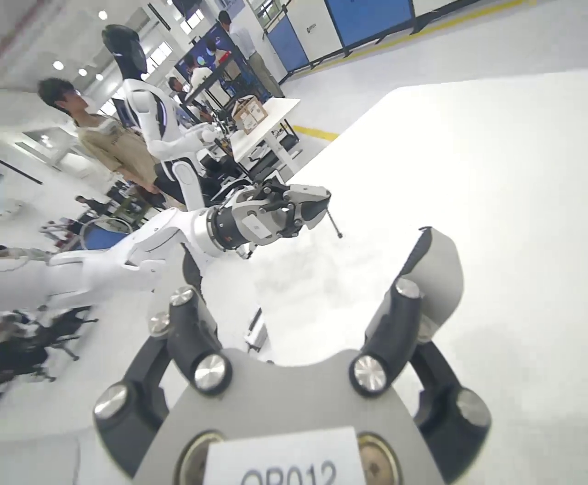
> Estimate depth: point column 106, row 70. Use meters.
3.95 m
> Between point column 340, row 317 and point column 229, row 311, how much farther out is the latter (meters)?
1.39 m
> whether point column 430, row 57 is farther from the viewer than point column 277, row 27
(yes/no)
No
